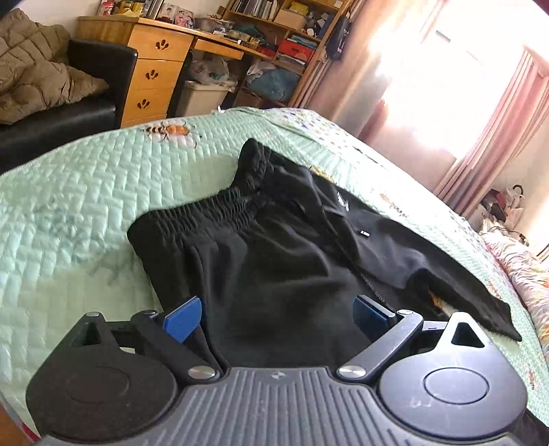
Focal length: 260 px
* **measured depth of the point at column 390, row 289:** 34 centimeters
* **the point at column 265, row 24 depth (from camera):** 166 centimeters
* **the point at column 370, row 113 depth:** 204 centimeters
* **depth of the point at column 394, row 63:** 175 centimeters
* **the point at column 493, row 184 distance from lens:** 190 centimeters
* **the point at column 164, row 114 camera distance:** 123 centimeters
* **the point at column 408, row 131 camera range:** 207 centimeters
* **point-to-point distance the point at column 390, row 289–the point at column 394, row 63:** 234 centimeters
